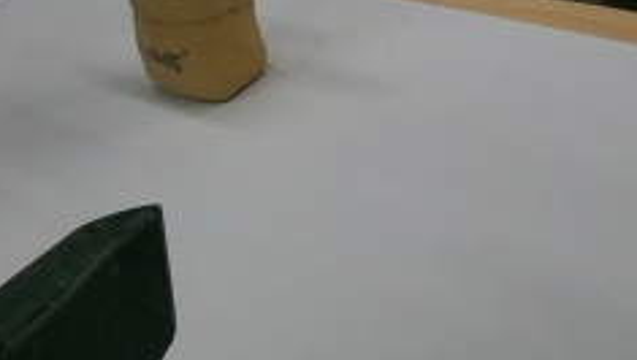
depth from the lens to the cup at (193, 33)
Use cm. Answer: 37.1
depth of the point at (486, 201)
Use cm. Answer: 29.4
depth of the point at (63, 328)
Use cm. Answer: 7.1
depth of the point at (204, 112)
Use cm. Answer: 39.6
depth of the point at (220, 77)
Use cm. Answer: 39.1
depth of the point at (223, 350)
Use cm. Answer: 25.0
